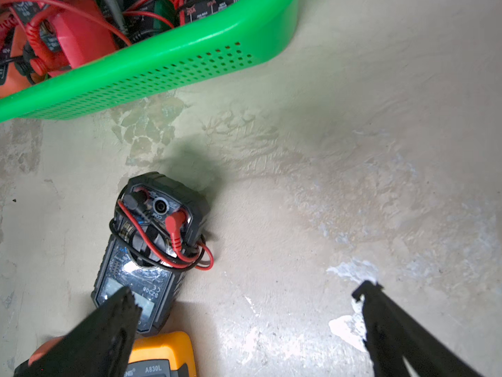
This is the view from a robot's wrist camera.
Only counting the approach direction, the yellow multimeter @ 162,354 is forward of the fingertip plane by 4.0 cm.
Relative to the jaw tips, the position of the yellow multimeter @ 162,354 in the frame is lower.
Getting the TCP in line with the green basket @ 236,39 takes 0.7 cm left and 8.9 cm up.
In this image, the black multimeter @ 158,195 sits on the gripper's left.
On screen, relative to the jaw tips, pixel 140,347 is lower.
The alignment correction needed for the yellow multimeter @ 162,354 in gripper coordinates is 6.8 cm left and 11.7 cm down.
